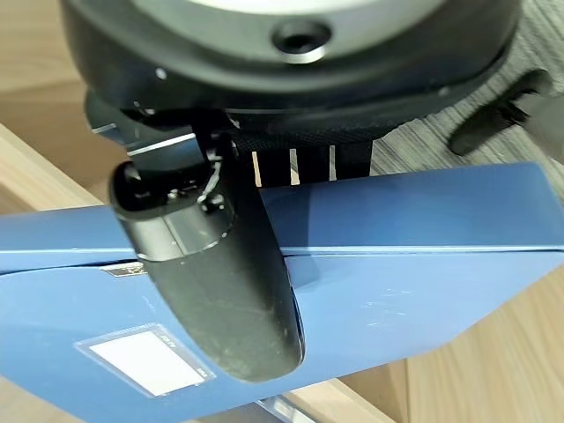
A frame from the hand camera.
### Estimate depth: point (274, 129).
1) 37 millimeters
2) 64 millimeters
2) 64 millimeters

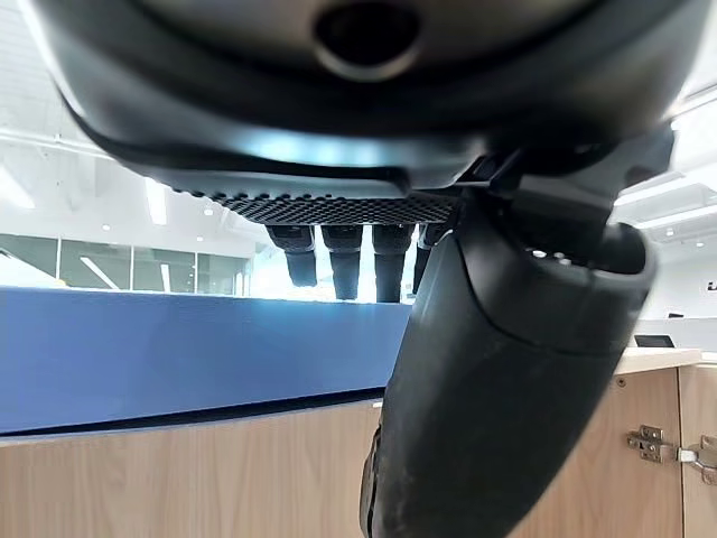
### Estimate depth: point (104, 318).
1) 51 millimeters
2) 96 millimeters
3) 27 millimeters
2) 96 millimeters

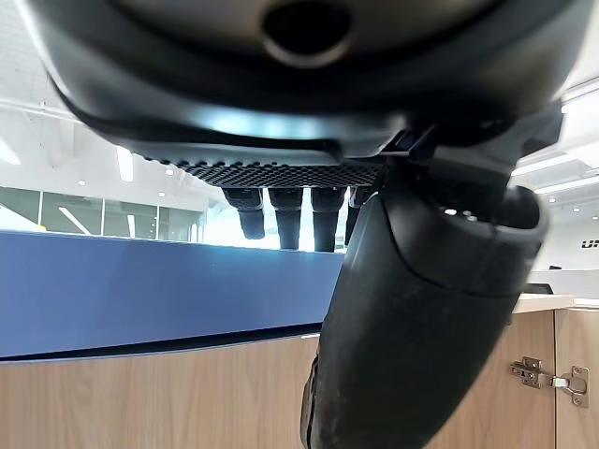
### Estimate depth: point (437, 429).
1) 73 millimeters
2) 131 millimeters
1) 73 millimeters

